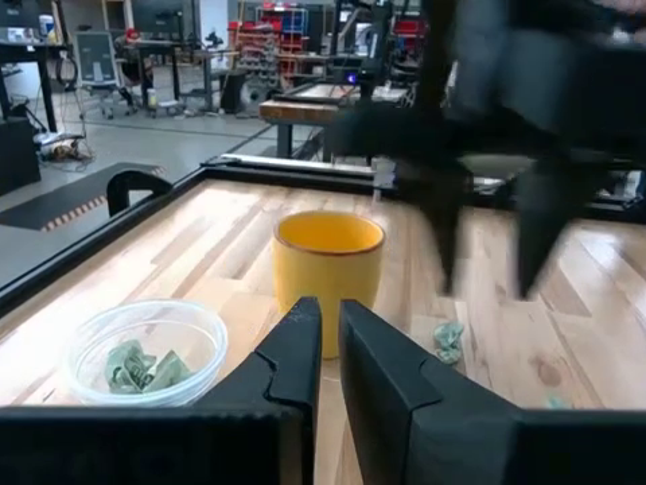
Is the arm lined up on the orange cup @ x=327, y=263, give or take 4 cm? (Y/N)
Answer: N
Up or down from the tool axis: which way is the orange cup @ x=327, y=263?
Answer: down
